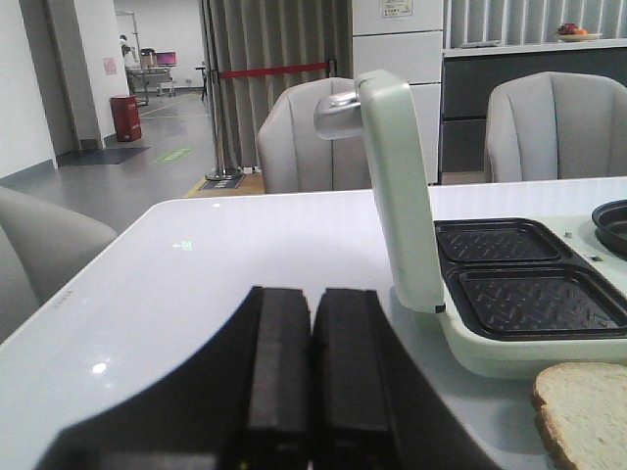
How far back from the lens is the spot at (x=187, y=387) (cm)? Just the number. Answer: 8
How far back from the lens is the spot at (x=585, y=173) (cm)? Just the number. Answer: 134
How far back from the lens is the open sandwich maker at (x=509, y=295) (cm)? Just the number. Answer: 42
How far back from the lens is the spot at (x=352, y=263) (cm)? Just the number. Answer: 63
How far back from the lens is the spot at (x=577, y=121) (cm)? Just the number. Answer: 134
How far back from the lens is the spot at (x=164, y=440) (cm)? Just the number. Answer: 6
